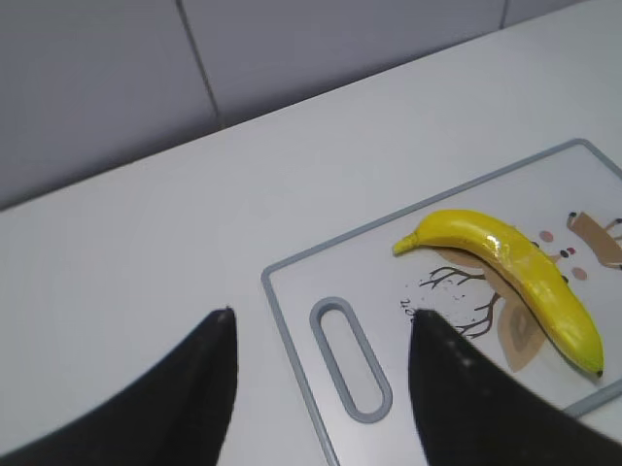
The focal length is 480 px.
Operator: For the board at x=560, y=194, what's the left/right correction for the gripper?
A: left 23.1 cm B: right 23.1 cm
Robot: B
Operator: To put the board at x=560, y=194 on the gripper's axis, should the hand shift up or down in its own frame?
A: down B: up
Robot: A
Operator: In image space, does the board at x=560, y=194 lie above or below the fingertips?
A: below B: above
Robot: B
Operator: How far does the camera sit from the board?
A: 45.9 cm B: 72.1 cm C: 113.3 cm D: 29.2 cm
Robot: A
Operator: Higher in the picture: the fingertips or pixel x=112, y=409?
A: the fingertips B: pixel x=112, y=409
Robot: A
